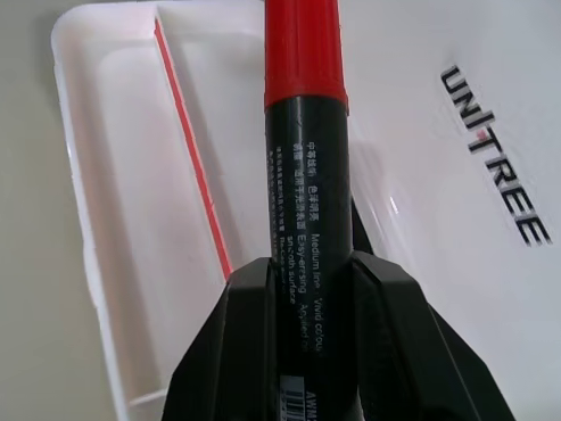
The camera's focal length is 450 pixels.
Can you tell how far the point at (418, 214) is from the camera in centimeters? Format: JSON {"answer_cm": 15.3}
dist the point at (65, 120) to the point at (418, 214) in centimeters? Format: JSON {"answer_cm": 12.8}
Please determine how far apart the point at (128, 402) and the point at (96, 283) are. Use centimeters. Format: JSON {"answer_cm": 4.0}
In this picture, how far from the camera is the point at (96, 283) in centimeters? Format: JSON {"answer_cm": 14.9}
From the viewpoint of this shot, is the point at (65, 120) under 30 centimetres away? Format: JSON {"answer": true}
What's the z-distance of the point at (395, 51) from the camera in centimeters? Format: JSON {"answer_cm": 15.1}
